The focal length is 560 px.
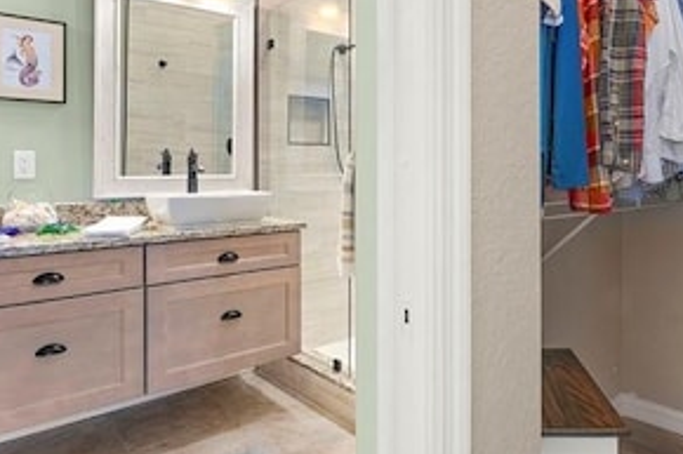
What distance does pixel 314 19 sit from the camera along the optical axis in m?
2.89

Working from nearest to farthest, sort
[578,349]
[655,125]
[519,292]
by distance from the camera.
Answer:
[519,292], [655,125], [578,349]

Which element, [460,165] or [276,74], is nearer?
[460,165]

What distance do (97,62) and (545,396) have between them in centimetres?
227

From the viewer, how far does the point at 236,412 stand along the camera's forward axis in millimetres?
2561

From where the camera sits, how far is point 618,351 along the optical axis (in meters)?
2.18

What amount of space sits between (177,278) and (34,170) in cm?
73

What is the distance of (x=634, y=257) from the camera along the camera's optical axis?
2.10 m

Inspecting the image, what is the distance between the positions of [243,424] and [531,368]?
1798mm

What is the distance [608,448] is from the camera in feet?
3.23

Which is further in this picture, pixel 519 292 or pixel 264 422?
pixel 264 422

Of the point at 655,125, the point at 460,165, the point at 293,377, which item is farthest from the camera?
the point at 293,377

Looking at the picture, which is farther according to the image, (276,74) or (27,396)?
(276,74)

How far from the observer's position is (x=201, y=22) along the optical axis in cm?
276

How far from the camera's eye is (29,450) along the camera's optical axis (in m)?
2.36

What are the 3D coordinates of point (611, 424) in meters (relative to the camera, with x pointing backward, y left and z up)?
(-0.99, -0.50, -0.36)

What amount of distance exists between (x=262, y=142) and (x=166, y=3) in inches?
31.2

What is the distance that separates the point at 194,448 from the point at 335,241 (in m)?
1.19

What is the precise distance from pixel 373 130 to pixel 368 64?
0.31 feet

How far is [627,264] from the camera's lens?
2.13 m

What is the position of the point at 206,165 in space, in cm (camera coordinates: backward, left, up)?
(-285, 62, 32)

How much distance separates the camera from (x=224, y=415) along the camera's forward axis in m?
2.55

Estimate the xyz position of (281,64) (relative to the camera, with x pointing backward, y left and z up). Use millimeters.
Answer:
(-2955, 284, 870)
